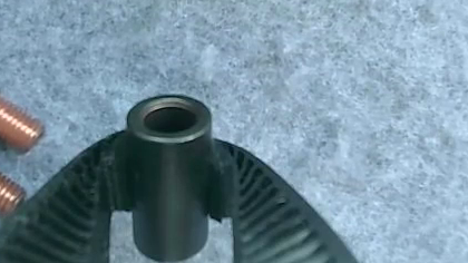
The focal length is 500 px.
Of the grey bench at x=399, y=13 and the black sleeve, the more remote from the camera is the grey bench.
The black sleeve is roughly one inch across.
